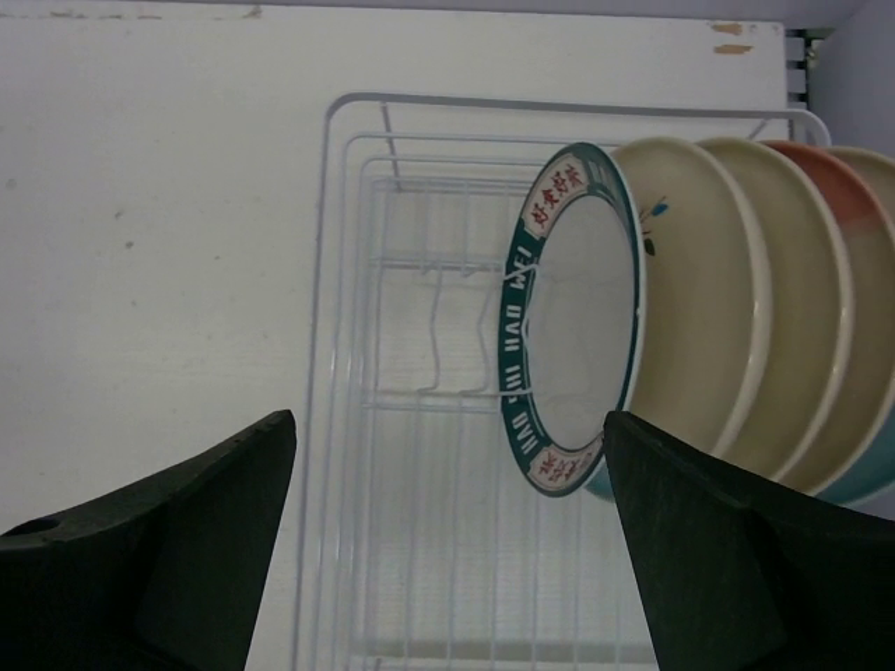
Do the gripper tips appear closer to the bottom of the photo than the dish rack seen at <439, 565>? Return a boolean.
False
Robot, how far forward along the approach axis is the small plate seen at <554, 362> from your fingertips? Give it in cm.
Approx. 14.4 centimetres
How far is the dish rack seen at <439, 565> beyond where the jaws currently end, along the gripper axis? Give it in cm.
Approx. 6.5 centimetres
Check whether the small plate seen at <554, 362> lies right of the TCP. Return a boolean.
True
